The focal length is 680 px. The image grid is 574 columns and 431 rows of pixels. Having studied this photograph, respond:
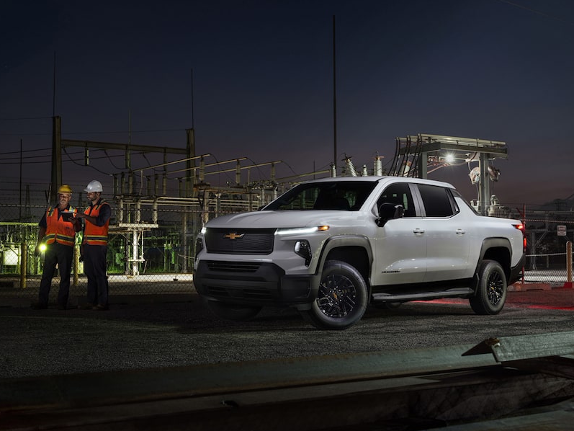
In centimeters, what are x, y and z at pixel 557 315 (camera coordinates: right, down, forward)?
(411, 151, 1049)

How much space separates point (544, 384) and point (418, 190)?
593 centimetres

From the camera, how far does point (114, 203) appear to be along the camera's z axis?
27344 mm

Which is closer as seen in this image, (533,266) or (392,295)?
(392,295)

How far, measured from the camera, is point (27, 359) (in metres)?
6.33

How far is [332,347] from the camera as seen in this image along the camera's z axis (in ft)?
23.0

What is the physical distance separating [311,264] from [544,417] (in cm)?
478

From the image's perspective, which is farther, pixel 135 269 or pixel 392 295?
pixel 135 269

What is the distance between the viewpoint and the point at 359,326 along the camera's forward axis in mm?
8974

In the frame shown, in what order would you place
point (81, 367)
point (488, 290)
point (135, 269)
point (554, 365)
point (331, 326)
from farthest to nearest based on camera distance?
point (135, 269) → point (488, 290) → point (331, 326) → point (81, 367) → point (554, 365)

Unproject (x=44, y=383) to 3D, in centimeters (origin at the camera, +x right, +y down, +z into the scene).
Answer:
(-113, 78, 316)

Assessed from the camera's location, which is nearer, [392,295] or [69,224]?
[392,295]

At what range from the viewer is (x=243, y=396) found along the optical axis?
11.5 ft

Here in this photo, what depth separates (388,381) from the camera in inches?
154

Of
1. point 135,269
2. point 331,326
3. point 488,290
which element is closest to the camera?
point 331,326

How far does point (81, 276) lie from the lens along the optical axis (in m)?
25.2

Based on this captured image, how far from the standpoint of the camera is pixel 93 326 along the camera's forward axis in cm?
900

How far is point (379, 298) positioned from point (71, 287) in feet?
41.9

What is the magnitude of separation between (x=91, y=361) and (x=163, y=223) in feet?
88.9

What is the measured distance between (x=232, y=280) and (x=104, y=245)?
3.71 m

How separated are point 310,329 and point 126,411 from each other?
5.56 meters

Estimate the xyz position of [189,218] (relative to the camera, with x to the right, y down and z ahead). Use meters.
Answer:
(-4.29, 0.14, 30.12)

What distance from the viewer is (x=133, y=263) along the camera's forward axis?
2432 centimetres
